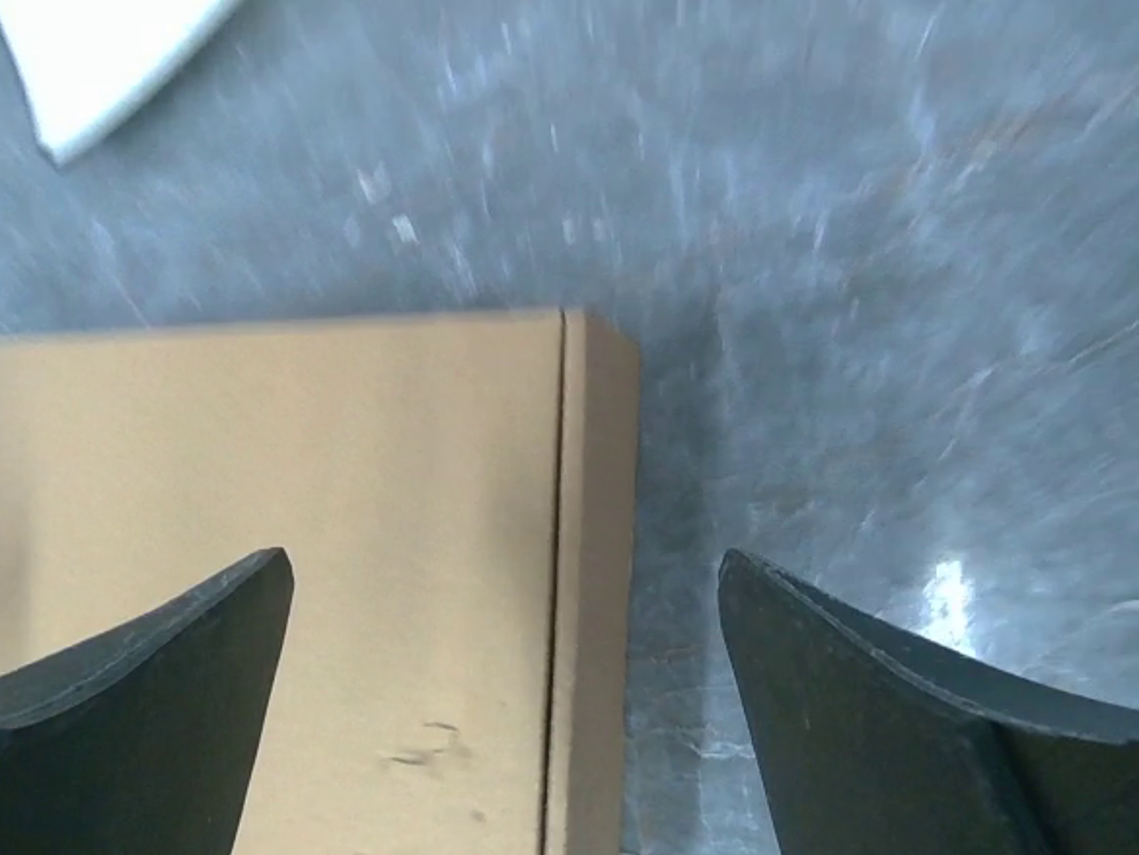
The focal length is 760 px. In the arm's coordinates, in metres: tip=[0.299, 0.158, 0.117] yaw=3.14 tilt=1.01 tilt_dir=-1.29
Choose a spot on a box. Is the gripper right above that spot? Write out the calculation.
Box: pixel (435, 464)
Where the gripper would land: (574, 558)
Error right in the picture ≈ -0.037 m
Error up in the picture ≈ 0.024 m
Picture right, in the arm's axes = (cos(yaw), sin(yaw)) = (cos(3.14), sin(3.14)) = (-1.000, 0.002)
Picture up, in the arm's axes = (-sin(yaw), cos(yaw)) = (-0.002, -1.000)
Move = error right × picture right + error up × picture up = -0.037 × (-1.000, 0.002) + 0.024 × (-0.002, -1.000) = (0.037, -0.024) m
Goal = tip + move = (0.299, 0.158) + (0.037, -0.024) = (0.336, 0.134) m
Length of the move = √(0.037² + (-0.024)²) = 0.044 m
Lined up (within 0.02 m)? 0.044 ≥ 0.02, so no
